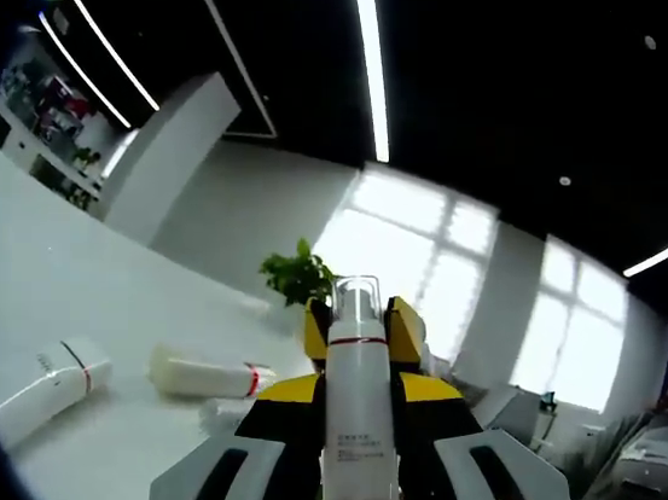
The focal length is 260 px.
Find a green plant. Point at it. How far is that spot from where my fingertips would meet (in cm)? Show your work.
Where the fingertips would meet: pixel (347, 355), depth ≈ 12.4 cm
Green plant: pixel (298, 275), depth ≈ 101.9 cm
Forward = object depth − fingertip depth = 101.9 − 12.4 = 89.5 cm
Right of the fingertips ≈ -21.4 cm
Down from the fingertips ≈ 2.6 cm
Total distance = √(forward² + right² + down²) = √(89.5² + (-21.4)² + 2.6²) = 92.1 cm
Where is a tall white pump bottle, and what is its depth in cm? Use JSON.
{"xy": [359, 430], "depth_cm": 7.7}
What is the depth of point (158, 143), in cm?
184.7
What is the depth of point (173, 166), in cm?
214.6
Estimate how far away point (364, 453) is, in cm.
7.1
